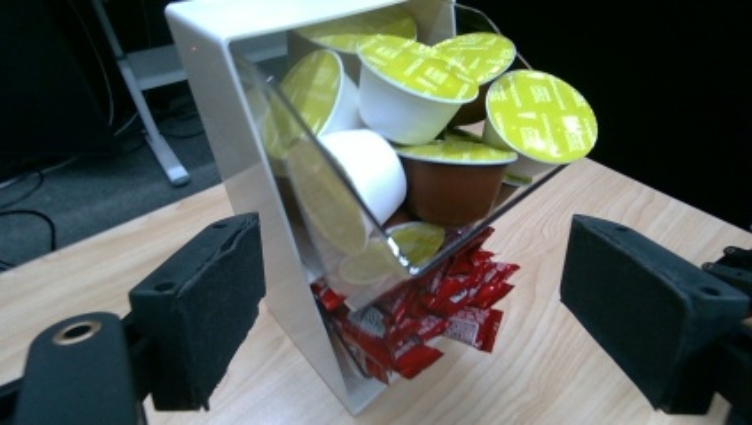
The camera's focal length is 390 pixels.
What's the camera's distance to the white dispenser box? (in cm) 15.1 cm
